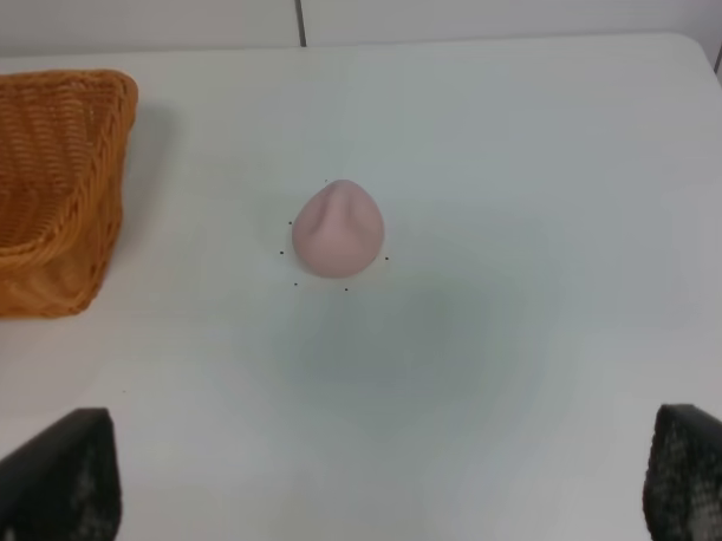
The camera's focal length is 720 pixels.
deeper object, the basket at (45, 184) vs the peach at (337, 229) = basket
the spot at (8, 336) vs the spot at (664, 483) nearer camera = spot at (664, 483)
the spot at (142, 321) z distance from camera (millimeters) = 471
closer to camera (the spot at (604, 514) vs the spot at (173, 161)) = spot at (604, 514)
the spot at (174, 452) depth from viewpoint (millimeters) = 409
